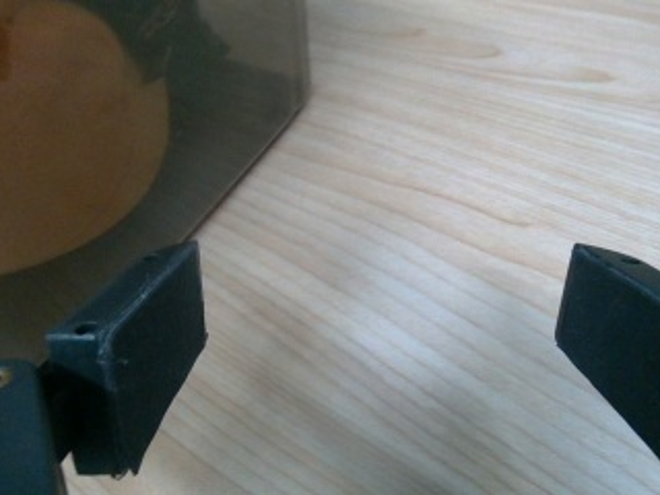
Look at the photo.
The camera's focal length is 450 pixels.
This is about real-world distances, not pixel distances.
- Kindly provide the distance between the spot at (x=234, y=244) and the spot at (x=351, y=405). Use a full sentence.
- The straight-line distance between the spot at (x=234, y=244) and the spot at (x=351, y=405) is 7.3 centimeters.
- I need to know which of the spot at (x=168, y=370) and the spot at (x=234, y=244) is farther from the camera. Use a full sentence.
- Measured from the camera, the farther of the spot at (x=168, y=370) and the spot at (x=234, y=244) is the spot at (x=234, y=244).
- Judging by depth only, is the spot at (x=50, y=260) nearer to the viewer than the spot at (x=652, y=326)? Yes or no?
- No.
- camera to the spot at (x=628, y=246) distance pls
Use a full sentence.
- Along the camera's viewing axis, the spot at (x=628, y=246) is 14.5 centimeters out.
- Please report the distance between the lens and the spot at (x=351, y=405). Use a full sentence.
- The camera sees the spot at (x=351, y=405) at a depth of 12.7 centimeters.
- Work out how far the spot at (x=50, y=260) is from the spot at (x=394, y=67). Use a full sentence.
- In the real scene, the spot at (x=50, y=260) and the spot at (x=394, y=67) are separated by 17.1 centimeters, point to point.
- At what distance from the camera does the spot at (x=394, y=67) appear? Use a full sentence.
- In camera coordinates, the spot at (x=394, y=67) has a depth of 21.7 centimeters.
